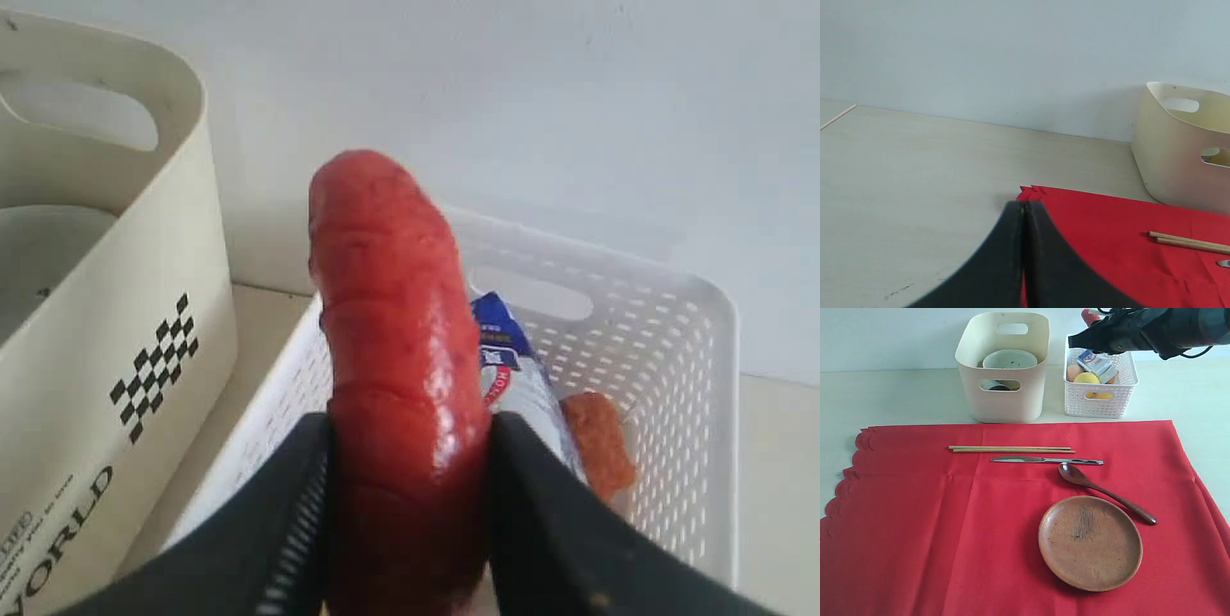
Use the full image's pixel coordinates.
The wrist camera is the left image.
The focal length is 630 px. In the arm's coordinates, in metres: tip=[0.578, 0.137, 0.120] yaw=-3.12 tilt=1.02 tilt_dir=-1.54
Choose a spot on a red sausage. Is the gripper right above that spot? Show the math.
Red sausage: at (386, 295)
Where the gripper would land: (415, 460)
Offset right in the picture ≈ -0.005 m
Offset up in the picture ≈ 0.012 m
Picture right, in the arm's axes = (cos(yaw), sin(yaw)) = (cos(-3.12), sin(-3.12)) = (-1.000, -0.022)
Picture up, in the arm's axes = (-sin(yaw), cos(yaw)) = (0.022, -1.000)
Move = offset right * picture right + offset up * picture up = -0.005 * (-1.000, -0.022) + 0.012 * (0.022, -1.000) = (0.005, -0.012) m
New position = tip + move = (0.578, 0.137) + (0.005, -0.012) = (0.583, 0.125) m
Length of the move = sqrt(0.005^2 + (-0.012)^2) = 0.013 m
Lined up (within 0.02 m)? 0.013 < 0.02, so yes
